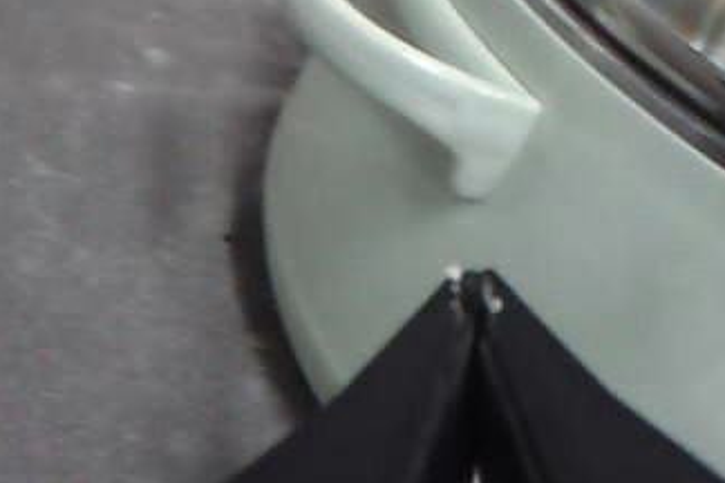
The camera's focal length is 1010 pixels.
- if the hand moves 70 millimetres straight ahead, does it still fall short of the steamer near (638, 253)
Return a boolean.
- False
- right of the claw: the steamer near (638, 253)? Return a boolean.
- True
